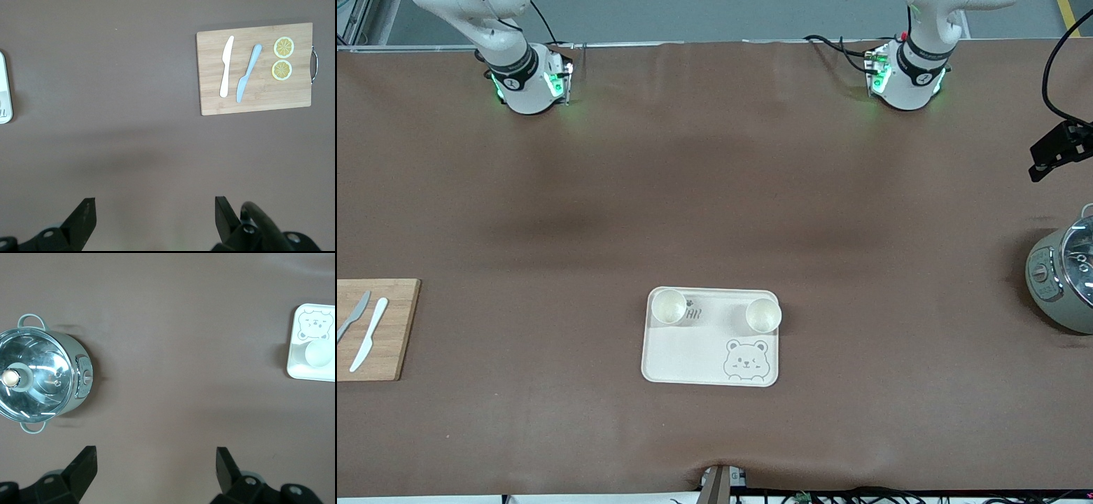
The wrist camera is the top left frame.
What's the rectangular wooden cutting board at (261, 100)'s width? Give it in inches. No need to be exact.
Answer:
Approx. 13 in.
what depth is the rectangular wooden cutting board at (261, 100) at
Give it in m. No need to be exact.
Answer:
Approx. 0.60 m.
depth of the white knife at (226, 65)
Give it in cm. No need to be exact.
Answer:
Approx. 58 cm.
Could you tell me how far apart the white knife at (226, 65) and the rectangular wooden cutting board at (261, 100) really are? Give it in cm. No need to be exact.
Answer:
Approx. 15 cm.
